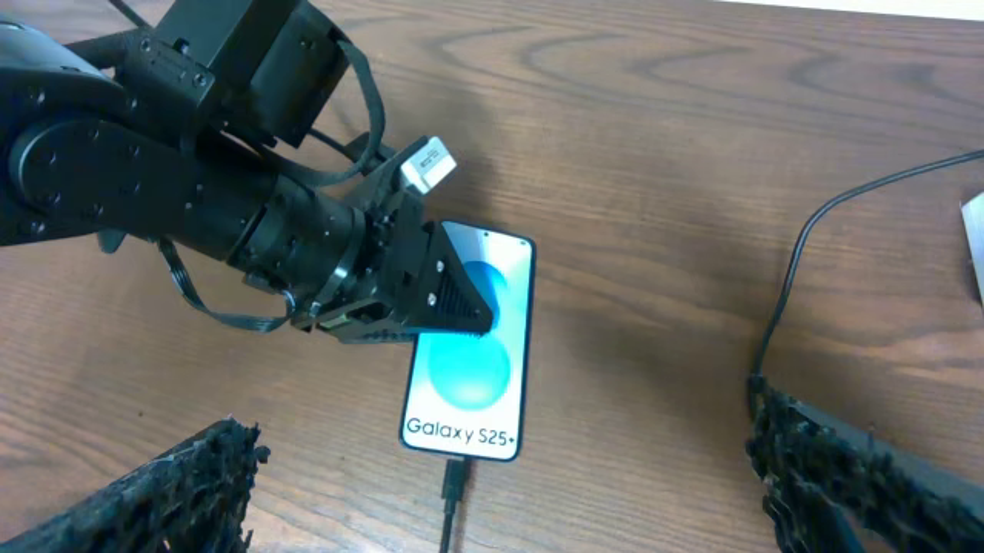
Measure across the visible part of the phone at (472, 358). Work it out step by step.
Physical size ≈ 15.6 cm
Opposite edges: (458, 454), (492, 231)
Size in the image = √((492 - 458)² + (454 - 231)²) = 226 px
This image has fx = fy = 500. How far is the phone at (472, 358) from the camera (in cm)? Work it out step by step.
Depth = focal length × physical size / size in the image = 500 × 15.6 / 226 = 34.5 cm
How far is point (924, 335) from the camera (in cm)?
32.7
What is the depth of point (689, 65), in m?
0.450
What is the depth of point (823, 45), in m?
0.448
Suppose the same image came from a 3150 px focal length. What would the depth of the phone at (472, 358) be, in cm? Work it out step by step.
Depth = focal length × physical size / size in the image = 3150 × 15.6 / 226 = 217.4 cm
